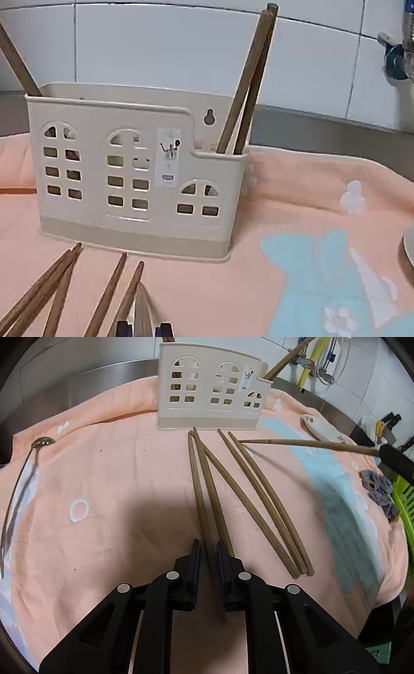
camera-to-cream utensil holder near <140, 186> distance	328 millimetres
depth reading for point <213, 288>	325 millimetres
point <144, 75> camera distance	443 millimetres
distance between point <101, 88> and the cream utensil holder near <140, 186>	107 millimetres
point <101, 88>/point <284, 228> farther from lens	Point <284, 228>
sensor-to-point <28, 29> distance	413 millimetres
